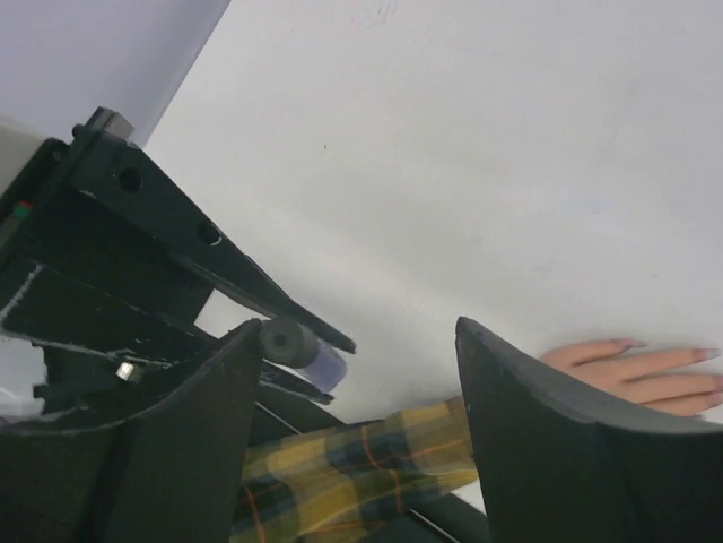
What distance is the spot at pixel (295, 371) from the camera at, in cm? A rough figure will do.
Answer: Maybe 17 cm.
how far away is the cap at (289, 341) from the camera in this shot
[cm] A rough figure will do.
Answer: 16 cm or so.
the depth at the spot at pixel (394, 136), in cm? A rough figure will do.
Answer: It's roughly 52 cm from the lens.
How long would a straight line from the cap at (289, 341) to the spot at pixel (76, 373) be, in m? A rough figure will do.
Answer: They're about 0.35 m apart.
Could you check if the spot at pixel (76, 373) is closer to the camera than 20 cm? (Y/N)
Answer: N.
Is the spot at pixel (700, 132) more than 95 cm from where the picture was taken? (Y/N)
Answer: N.
